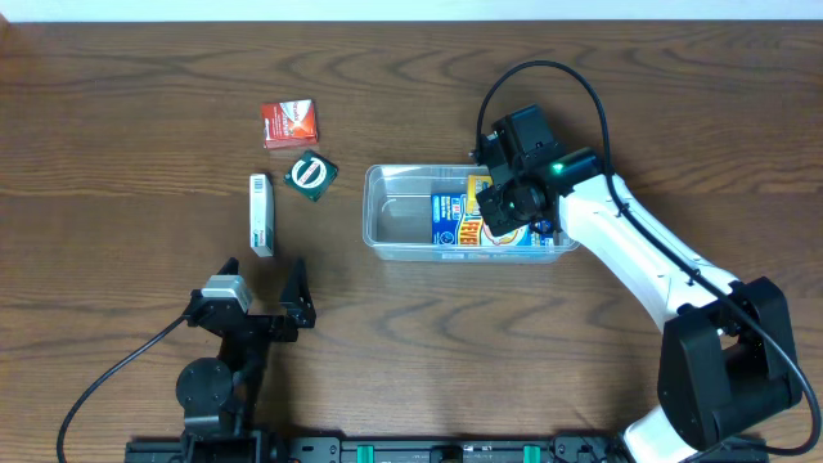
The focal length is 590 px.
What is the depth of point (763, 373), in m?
0.463
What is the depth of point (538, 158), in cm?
66.0
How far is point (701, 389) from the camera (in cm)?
44.1
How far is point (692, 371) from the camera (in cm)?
43.5
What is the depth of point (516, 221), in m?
0.775
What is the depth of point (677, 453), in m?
0.573
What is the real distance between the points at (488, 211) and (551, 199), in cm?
17.8
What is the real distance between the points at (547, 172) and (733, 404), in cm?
27.0
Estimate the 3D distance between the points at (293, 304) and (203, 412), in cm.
15.5
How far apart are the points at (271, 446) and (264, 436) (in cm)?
4.5
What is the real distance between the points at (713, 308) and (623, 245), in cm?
9.2
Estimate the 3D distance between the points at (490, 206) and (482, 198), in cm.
1.4
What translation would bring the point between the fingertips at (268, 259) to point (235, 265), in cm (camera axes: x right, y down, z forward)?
-4.5, 0.9, 1.2
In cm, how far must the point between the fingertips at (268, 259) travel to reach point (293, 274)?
5.9
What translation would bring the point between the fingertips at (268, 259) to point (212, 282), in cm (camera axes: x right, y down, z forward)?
-6.2, 2.7, -2.9
